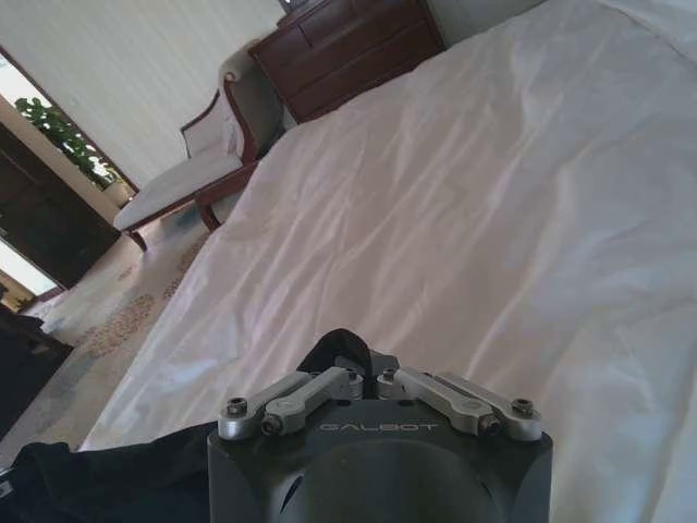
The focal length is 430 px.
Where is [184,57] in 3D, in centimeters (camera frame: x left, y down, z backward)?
(126.3, -165.3, -336.3)

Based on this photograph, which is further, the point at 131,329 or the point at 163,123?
the point at 163,123

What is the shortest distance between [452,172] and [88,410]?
2333 mm

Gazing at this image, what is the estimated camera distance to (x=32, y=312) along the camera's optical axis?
4.462m

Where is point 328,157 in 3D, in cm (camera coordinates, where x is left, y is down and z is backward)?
(4.1, -29.3, -116.1)

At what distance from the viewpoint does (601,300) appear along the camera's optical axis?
45.3cm

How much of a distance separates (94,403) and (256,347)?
205.4 cm

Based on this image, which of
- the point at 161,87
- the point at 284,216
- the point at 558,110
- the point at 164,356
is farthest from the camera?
the point at 161,87

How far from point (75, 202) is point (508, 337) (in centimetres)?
513.1

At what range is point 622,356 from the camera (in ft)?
1.307

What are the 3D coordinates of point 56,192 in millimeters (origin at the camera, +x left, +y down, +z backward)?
(2985, -755, -4388)

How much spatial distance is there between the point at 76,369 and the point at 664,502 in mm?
3140

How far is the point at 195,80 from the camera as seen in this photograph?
11.387 ft

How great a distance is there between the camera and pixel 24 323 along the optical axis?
9.632 feet

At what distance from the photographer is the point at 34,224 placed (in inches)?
165.00

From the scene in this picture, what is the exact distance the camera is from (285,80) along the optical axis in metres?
2.910

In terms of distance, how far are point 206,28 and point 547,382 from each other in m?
3.596

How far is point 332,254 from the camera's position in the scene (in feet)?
2.594

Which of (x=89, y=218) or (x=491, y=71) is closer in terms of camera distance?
(x=491, y=71)

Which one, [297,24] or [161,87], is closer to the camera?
[297,24]

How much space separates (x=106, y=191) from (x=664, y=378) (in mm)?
5842

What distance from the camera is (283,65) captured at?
2.853m

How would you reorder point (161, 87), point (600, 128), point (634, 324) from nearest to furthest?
1. point (634, 324)
2. point (600, 128)
3. point (161, 87)
